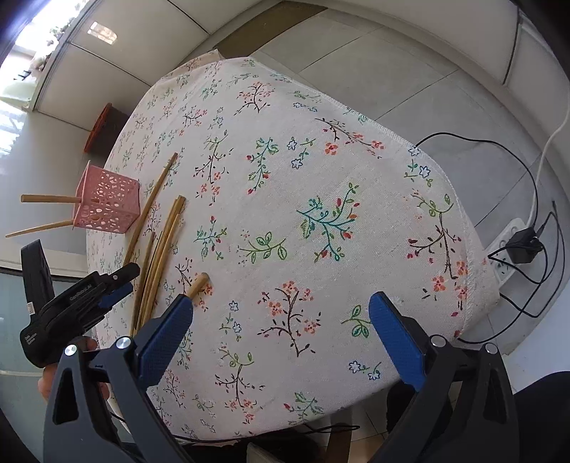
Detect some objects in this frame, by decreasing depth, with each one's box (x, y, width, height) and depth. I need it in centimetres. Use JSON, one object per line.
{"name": "wooden stick", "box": [123, 152, 55, 114], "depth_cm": 26.5}
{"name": "pink plastic basket", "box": [73, 162, 67, 72], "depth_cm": 23.4}
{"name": "wooden stick", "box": [134, 230, 30, 103], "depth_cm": 22.9}
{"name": "wooden stick", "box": [141, 214, 39, 113], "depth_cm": 22.8}
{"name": "wooden stick", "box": [137, 196, 49, 134], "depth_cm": 22.2}
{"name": "wooden stick", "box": [186, 272, 23, 27], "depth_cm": 19.0}

